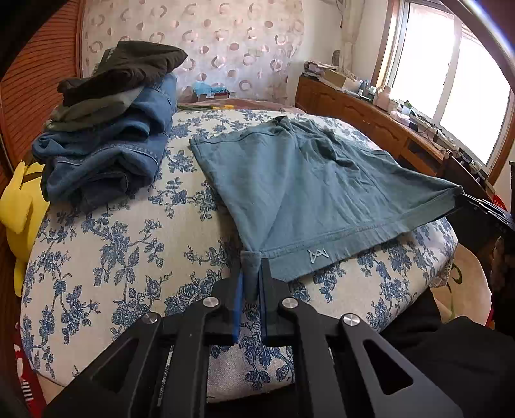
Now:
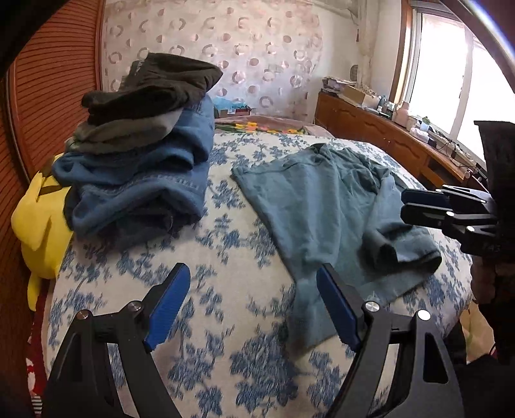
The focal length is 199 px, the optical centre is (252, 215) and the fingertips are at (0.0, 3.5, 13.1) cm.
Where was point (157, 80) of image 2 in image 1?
[124, 65]
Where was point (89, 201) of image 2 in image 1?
[60, 170]
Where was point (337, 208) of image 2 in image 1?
[288, 171]
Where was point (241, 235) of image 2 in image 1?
[188, 194]
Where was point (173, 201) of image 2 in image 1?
[128, 165]
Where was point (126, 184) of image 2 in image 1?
[91, 153]
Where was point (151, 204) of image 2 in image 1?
[110, 169]
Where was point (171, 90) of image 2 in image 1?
[127, 70]
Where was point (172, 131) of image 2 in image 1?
[130, 106]
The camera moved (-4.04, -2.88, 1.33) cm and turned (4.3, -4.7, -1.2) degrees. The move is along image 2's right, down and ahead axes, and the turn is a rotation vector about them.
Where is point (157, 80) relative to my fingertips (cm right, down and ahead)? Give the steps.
Same point in image 1: (124, 65)
Lens distortion: too large to triangulate
Depth by eye ≈ 20.4 cm
Right of the camera ≈ -13.0 cm
Down from the camera ≈ -18.6 cm
From the fingertips = (right, down, depth) - fingertips = (-13.0, -18.6, 20.4) - (0.0, 3.5, 13.1) = (-13.0, -22.1, 7.3) cm
Between the fingers? no
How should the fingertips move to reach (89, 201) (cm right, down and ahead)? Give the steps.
Same point in image 1: (60, 170)
Lens distortion: too large to triangulate
Depth by eye ≈ 14.0 cm
Right of the camera ≈ -15.3 cm
Down from the camera ≈ -1.3 cm
From the fingertips = (right, down, depth) - fingertips = (-15.3, -1.3, 14.0) - (0.0, 3.5, 13.1) = (-15.3, -4.8, 0.9) cm
Between the fingers? no
